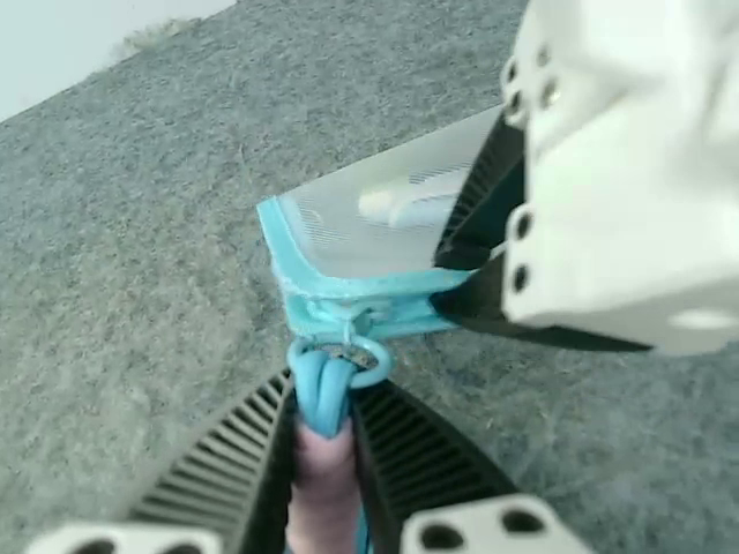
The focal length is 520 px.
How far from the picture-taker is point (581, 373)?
0.626 feet

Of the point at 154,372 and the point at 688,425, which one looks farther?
the point at 154,372

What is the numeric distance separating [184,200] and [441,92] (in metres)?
0.16

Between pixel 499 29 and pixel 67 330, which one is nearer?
pixel 67 330

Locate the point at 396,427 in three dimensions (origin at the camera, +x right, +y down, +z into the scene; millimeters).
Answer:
(6, 29, 100)

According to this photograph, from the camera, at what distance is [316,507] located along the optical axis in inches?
4.45

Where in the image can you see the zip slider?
(351,330)

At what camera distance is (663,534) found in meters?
0.16

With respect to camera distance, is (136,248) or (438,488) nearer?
(438,488)

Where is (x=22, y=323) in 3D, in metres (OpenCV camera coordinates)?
(-0.180, 0.024, 0.273)

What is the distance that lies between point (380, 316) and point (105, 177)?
25.0cm

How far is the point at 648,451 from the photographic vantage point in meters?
0.17

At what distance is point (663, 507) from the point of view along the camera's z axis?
16.1cm

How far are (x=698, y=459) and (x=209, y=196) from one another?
10.14 inches

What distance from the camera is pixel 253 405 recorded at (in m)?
0.10

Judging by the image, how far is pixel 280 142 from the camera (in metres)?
0.31

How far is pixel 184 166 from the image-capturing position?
0.32 metres

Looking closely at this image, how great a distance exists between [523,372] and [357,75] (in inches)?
8.85
